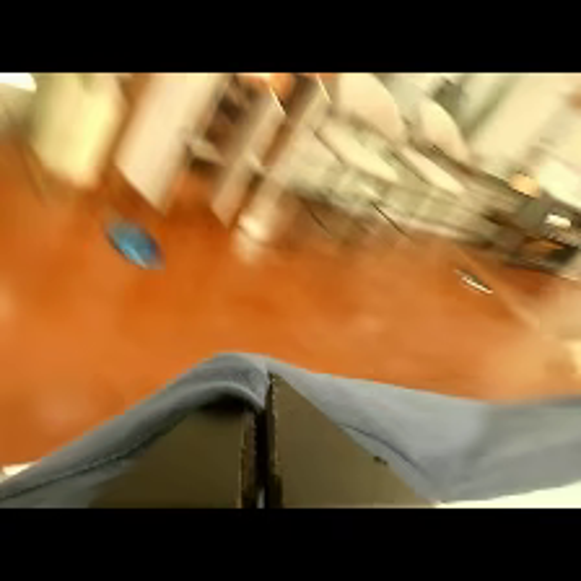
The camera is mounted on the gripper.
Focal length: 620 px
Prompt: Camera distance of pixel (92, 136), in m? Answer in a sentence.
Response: Its depth is about 2.35 m.

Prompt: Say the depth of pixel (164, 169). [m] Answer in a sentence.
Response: Its depth is about 2.58 m.

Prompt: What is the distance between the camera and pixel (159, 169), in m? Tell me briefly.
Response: Roughly 2.57 m.

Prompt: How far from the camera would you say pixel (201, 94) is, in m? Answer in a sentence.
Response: I'd say 2.41 m.

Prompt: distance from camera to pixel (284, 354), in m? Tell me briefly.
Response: Roughly 2.26 m from the viewpoint.

